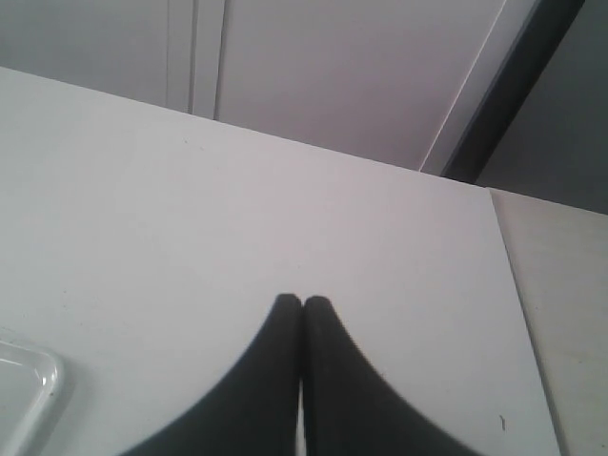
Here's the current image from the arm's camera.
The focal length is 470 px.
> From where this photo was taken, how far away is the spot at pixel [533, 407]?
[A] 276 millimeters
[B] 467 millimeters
B
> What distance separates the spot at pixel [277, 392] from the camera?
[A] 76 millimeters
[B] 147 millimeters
A
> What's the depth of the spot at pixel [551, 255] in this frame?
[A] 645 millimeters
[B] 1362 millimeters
A
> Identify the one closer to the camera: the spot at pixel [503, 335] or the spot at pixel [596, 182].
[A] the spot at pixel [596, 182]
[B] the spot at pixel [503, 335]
B
